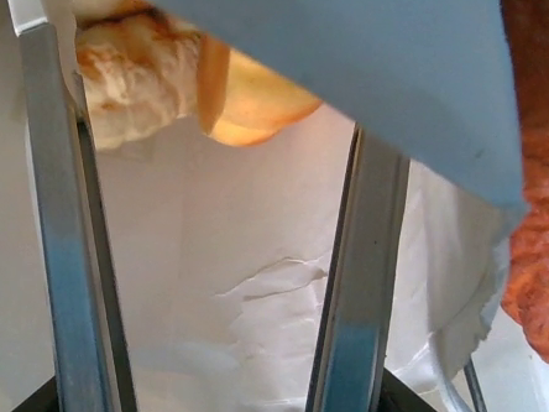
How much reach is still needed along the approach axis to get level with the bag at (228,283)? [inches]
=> About 5.5 inches.
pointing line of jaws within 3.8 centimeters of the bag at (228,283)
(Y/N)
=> N
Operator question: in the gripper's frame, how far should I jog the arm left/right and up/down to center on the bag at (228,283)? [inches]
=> 0.1 inches to the right and 2.9 inches down.
